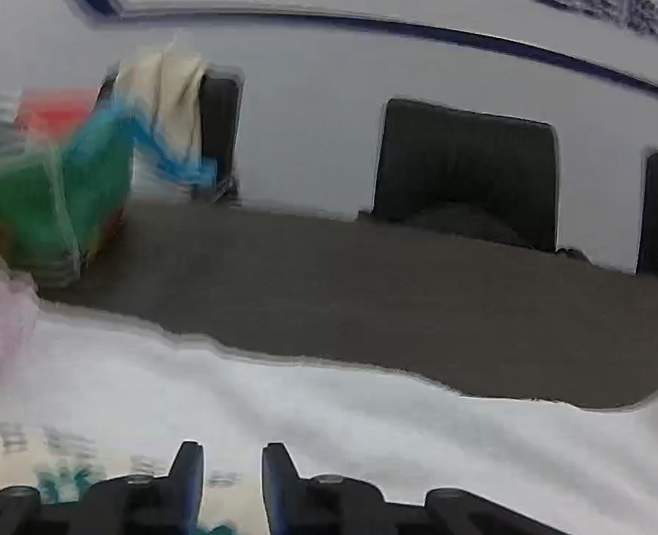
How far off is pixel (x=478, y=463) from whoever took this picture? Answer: 0.29 m
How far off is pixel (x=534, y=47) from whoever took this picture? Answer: 2.01 m
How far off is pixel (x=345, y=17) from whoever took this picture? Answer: 2.05 m
